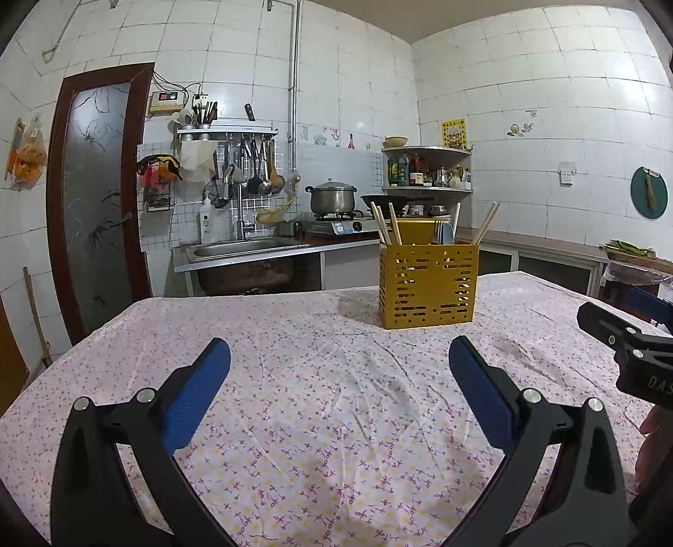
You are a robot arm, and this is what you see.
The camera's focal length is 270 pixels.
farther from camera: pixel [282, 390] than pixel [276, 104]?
no

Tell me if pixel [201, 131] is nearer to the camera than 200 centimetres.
yes

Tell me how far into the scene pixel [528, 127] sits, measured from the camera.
Pixel [528, 127] appears at a camera distance of 137.3 centimetres.

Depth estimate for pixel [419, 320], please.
Along the camera's viewing axis, pixel [419, 320] is 39.9 centimetres out.

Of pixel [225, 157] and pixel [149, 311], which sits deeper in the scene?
Between pixel [225, 157] and pixel [149, 311], the more distant from the lens is pixel [225, 157].

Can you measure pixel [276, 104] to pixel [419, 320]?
Between pixel [276, 104] and pixel [419, 320], the distance is 162.5 centimetres.

